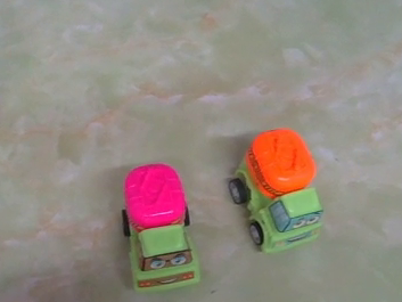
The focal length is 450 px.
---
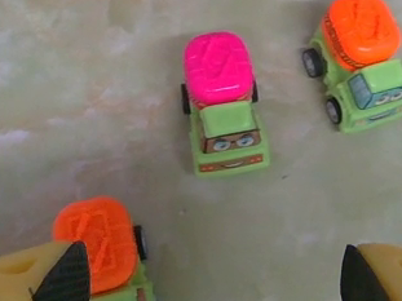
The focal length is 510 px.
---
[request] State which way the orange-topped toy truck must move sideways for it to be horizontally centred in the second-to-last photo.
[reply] left
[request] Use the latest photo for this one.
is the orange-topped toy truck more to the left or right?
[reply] right
